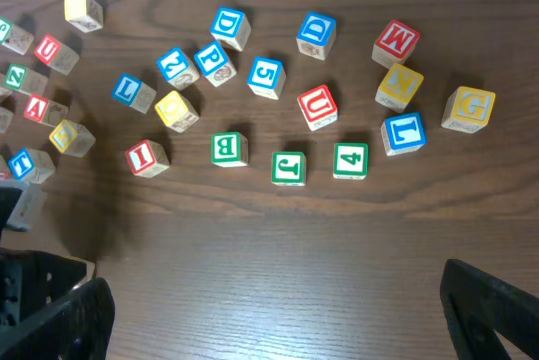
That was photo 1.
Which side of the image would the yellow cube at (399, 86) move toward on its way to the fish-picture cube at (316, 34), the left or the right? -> left
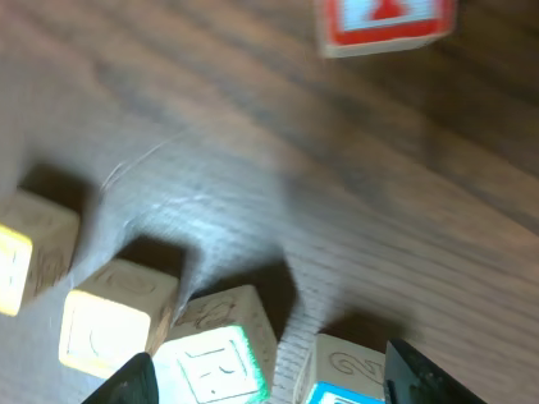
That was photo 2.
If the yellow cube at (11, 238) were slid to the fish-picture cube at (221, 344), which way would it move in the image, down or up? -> down
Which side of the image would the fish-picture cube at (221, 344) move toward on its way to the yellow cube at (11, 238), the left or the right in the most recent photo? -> left
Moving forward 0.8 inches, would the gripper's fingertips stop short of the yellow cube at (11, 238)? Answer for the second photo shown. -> yes
